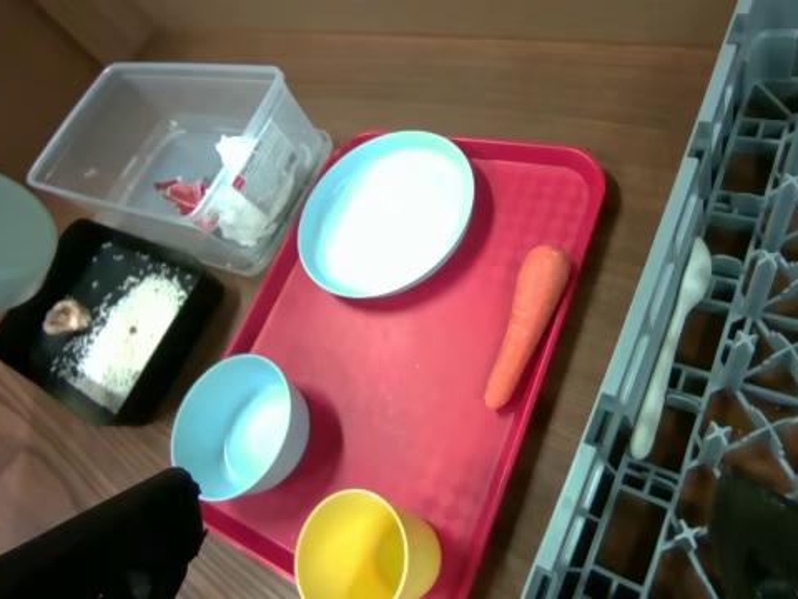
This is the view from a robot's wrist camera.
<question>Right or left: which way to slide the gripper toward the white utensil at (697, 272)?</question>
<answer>right</answer>
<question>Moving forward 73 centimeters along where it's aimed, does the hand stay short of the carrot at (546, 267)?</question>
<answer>no</answer>
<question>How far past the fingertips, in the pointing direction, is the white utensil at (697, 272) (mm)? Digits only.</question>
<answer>264</answer>
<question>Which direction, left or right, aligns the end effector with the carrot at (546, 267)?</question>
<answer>right</answer>
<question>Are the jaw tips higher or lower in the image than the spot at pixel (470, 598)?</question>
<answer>higher</answer>
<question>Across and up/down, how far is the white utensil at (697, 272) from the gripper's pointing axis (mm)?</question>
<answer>right: 162, then down: 62</answer>
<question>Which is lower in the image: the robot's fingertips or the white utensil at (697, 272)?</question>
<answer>the robot's fingertips</answer>
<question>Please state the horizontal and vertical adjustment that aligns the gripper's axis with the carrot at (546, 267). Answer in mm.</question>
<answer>right: 68, then down: 76</answer>
